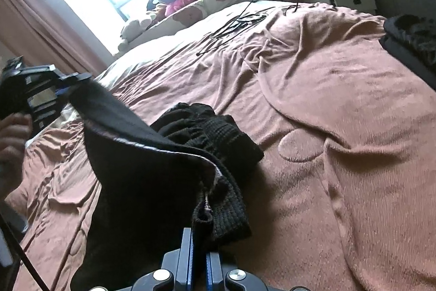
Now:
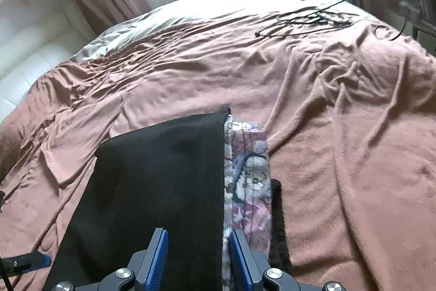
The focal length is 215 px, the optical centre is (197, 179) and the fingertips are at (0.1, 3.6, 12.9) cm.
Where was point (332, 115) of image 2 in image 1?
[257, 76]
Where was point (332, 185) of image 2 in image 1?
[267, 105]
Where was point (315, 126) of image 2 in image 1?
[248, 86]
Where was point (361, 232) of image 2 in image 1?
[293, 115]
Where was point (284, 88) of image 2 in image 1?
[222, 77]
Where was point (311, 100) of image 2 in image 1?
[241, 74]
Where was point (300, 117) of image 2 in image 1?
[236, 85]
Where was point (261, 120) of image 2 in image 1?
[213, 100]
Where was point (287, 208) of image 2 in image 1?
[242, 128]
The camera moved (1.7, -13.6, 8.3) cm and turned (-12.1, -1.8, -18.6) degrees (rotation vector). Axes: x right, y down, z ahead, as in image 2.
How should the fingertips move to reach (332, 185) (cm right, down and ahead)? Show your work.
In image 1: (267, 105)
Lens distortion: too large to triangulate
Depth ~ 19.0 cm
Right of the camera ~ 13.9 cm
Down from the camera ~ 0.6 cm
Offset = (right, down, depth) - fingertips = (13.9, 0.6, 19.0) - (0.1, 3.6, 12.9) = (13.8, -3.0, 6.1) cm
Is that point where the fingertips would close? no
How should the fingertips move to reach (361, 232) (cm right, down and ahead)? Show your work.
In image 1: (293, 115)
Lens distortion: too large to triangulate
Depth ~ 15.1 cm
Right of the camera ~ 15.1 cm
Down from the camera ~ 4.9 cm
Offset = (right, down, depth) - fingertips = (15.1, 4.9, 15.1) - (0.1, 3.6, 12.9) = (15.0, 1.3, 2.2) cm
Is that point where the fingertips would close? no
